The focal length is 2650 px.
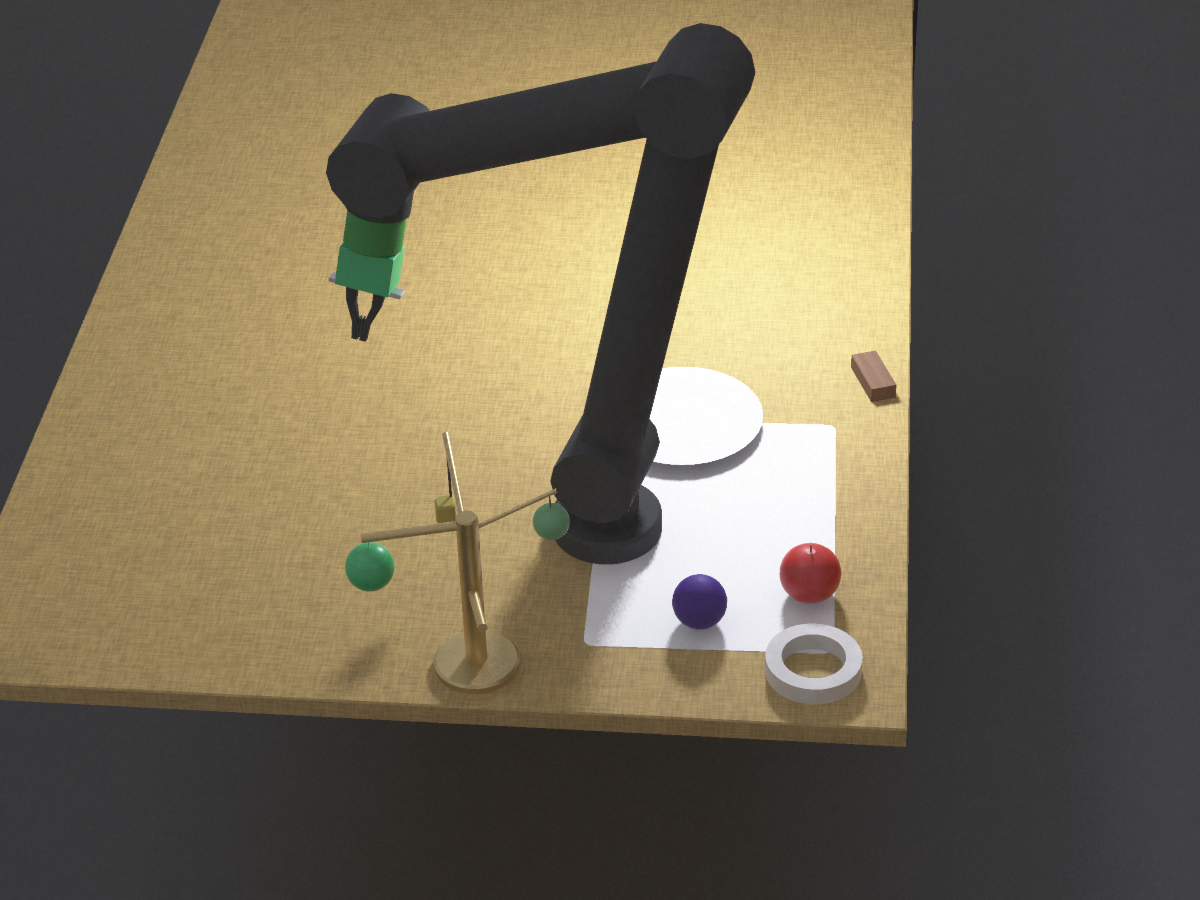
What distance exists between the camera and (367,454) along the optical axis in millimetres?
3479

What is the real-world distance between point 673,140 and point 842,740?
72.9 centimetres

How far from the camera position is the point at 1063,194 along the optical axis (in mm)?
5430

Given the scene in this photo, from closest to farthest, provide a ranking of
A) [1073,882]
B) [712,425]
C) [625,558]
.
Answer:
[625,558], [712,425], [1073,882]

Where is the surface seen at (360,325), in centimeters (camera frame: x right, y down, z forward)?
(-29.7, -15.4, 327.6)

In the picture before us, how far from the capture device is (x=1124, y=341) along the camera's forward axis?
16.489 feet

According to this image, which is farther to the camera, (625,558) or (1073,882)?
(1073,882)

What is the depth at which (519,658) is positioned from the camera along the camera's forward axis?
3147mm

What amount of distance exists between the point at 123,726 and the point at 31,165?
69.26 inches

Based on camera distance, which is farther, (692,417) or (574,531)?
(692,417)

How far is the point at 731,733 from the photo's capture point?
3084 millimetres

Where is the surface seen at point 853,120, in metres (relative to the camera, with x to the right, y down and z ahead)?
(0.393, -0.511, 4.107)

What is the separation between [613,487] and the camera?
321.9cm

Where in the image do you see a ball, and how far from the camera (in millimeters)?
(551, 521), 3019 millimeters

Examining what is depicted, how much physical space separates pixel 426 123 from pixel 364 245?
0.186 m

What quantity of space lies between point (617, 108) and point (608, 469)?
491mm

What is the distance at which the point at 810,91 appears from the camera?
4.179 m

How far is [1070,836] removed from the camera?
4.031 meters
